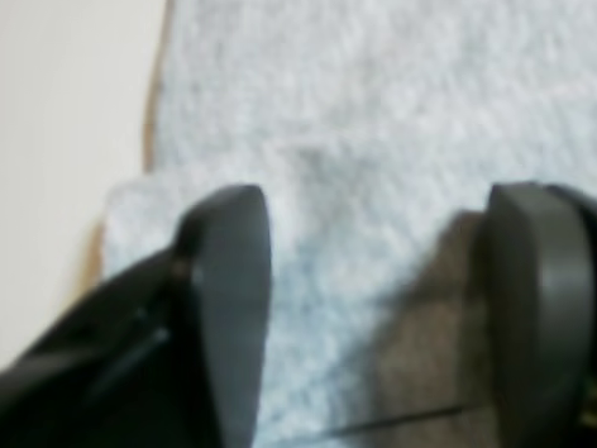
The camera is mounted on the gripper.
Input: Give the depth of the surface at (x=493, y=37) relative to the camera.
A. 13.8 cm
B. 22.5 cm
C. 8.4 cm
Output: A
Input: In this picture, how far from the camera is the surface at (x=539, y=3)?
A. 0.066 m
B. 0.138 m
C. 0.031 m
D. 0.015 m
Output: B
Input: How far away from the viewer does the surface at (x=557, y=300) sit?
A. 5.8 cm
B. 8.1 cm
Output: B
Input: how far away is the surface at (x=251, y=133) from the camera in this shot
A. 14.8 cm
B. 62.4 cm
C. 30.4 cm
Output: A
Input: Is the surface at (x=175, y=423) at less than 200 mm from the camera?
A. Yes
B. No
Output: A
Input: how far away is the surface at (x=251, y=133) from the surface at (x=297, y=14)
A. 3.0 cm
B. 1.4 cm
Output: A
